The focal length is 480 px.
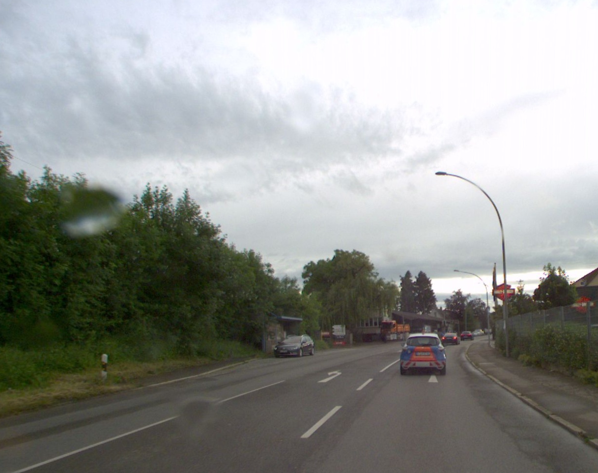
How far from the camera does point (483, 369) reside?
16.9 m

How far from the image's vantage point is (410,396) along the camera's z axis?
10553 mm

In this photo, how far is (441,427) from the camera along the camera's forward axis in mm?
6878

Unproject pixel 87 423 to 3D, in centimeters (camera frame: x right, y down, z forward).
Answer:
(-374, 338, 920)

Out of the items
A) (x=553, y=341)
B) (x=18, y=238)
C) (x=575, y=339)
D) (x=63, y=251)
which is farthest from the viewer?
(x=63, y=251)

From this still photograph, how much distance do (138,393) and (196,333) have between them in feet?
46.1

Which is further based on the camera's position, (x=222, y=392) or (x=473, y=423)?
(x=222, y=392)

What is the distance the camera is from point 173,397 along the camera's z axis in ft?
41.3

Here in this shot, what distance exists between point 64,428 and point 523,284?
71442 millimetres

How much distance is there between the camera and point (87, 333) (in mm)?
19226

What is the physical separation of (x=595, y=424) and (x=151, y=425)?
7.40m

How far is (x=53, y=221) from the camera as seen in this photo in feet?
63.0

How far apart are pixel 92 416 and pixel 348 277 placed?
65780mm

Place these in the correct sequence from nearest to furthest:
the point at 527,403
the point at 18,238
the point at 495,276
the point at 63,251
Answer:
the point at 527,403
the point at 18,238
the point at 63,251
the point at 495,276

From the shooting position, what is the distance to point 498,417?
24.5 feet

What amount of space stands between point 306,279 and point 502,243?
184ft

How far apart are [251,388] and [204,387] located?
1.62m

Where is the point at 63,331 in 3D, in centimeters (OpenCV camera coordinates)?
(-793, 345, 1847)

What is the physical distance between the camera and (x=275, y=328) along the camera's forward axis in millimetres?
37029

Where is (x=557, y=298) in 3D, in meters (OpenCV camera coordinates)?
(14.22, 3.13, 23.91)

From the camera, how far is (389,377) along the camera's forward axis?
598 inches
